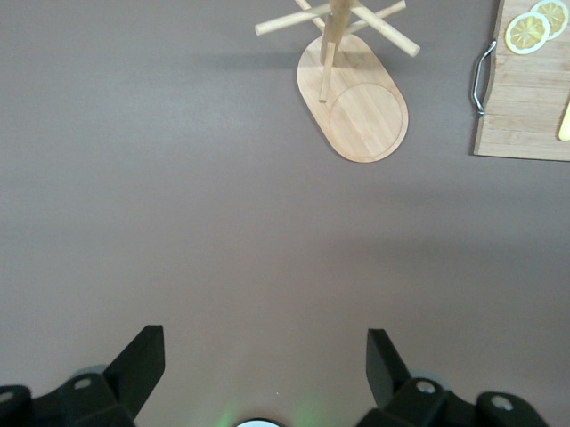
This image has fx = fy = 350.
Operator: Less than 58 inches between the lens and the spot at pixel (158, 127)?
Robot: yes
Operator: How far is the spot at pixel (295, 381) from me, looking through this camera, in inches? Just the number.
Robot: 26.8
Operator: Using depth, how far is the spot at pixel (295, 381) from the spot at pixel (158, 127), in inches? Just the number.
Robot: 21.3
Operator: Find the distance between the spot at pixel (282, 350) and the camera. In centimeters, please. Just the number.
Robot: 66.8
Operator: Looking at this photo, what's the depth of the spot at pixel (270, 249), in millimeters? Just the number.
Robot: 629
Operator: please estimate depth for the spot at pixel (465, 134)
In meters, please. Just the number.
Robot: 0.574
